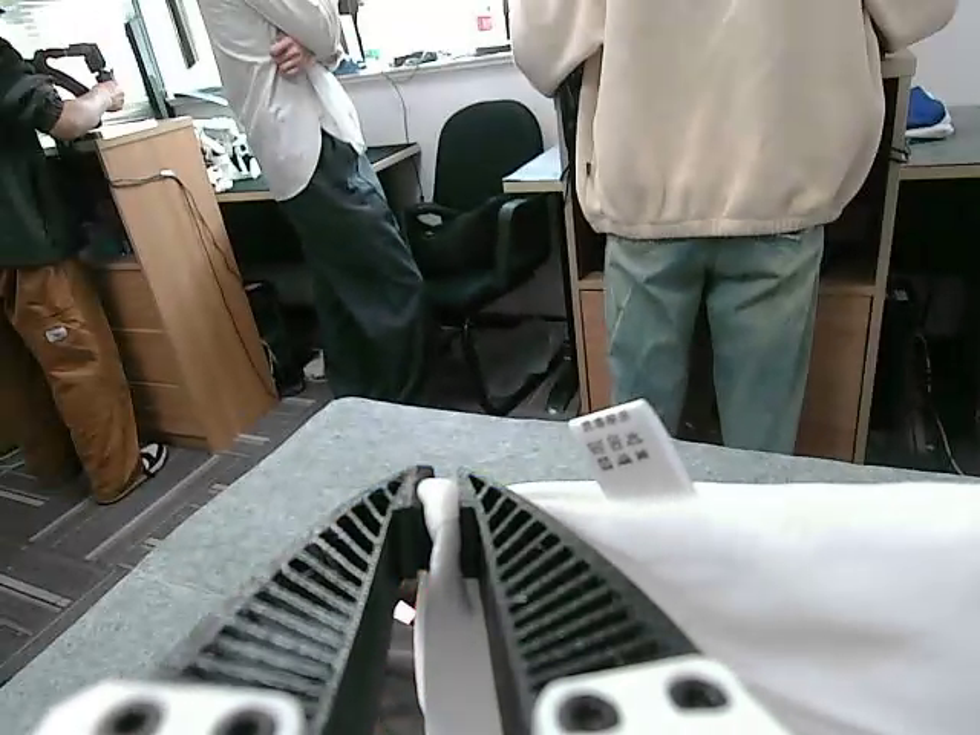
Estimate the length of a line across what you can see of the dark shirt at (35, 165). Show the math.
True span ≈ 45.2 cm
Edge pixels: (35, 74), (35, 265)
Span in pixels = 265 − 74 = 191 px
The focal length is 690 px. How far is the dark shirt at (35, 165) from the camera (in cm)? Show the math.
Depth = focal length × true span / span in pixels = 690 × 45.2 / 191 = 163.3 cm
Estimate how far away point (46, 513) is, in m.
2.03
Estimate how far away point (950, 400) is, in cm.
175.6
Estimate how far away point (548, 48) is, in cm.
108.1
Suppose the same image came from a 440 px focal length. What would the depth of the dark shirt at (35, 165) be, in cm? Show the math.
Depth = focal length × true span / span in pixels = 440 × 45.2 / 191 = 104.1 cm
